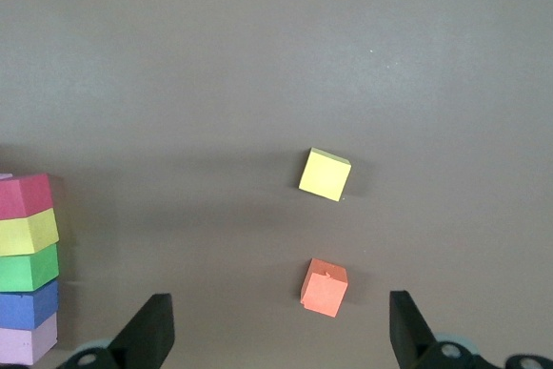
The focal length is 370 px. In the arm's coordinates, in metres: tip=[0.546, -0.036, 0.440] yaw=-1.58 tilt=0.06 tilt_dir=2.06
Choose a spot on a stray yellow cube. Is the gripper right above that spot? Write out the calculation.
Stray yellow cube: at (326, 171)
Spot straight below the gripper: (309, 166)
Offset right in the picture ≈ 0.025 m
Offset up in the picture ≈ -0.008 m
Picture right, in the arm's axes = (cos(yaw), sin(yaw)) = (cos(-1.58), sin(-1.58)) = (-0.009, -1.000)
Picture up, in the arm's axes = (-sin(yaw), cos(yaw)) = (1.000, -0.009)
Move = offset right × picture right + offset up × picture up = 0.025 × (-0.009, -1.000) + (-0.008) × (1.000, -0.009) = (-0.008, -0.025) m
Target = tip + move = (0.546, -0.036) + (-0.008, -0.025) = (0.538, -0.061) m
Length of the move = √((-0.008)² + (-0.025)²) = 0.026 m
Lined up (within 0.02 m)? 0.026 ≥ 0.02, so no
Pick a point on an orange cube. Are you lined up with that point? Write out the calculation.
Orange cube: at (325, 287)
Spot straight below the gripper: (309, 166)
Offset right in the picture ≈ 0.023 m
Offset up in the picture ≈ -0.191 m
Picture right, in the arm's axes = (cos(yaw), sin(yaw)) = (cos(-1.58), sin(-1.58)) = (-0.009, -1.000)
Picture up, in the arm's axes = (-sin(yaw), cos(yaw)) = (1.000, -0.009)
Move = offset right × picture right + offset up × picture up = 0.023 × (-0.009, -1.000) + (-0.191) × (1.000, -0.009) = (-0.191, -0.021) m
Target = tip + move = (0.546, -0.036) + (-0.191, -0.021) = (0.355, -0.057) m
Length of the move = √((-0.191)² + (-0.021)²) = 0.192 m
Lined up (within 0.02 m)? 0.192 ≥ 0.02, so no
